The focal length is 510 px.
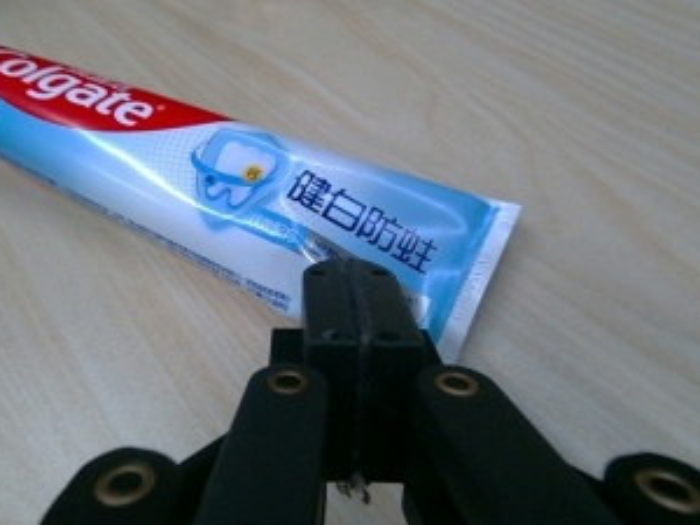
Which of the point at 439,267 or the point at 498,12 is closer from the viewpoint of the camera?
the point at 439,267

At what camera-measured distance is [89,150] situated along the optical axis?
5.67 inches

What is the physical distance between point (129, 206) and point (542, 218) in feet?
0.401

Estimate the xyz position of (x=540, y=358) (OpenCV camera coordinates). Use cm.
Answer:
(4.8, 2.4, 13.5)

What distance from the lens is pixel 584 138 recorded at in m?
0.170

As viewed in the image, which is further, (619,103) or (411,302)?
(619,103)

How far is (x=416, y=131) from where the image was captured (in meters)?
0.176

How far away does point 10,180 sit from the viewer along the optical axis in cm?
17.8

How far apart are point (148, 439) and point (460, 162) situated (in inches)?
4.92

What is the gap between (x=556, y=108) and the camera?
178 mm

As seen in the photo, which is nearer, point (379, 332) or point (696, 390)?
point (379, 332)

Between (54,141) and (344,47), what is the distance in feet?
0.376

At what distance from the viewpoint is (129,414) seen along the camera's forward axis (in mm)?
131

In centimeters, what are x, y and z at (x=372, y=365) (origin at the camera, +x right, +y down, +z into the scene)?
(0.3, 1.5, 7.5)

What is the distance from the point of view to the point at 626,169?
16.4 centimetres

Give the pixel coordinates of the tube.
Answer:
(208, 178)

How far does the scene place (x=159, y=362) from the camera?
13.8 centimetres

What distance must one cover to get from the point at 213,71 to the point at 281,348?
0.154 meters
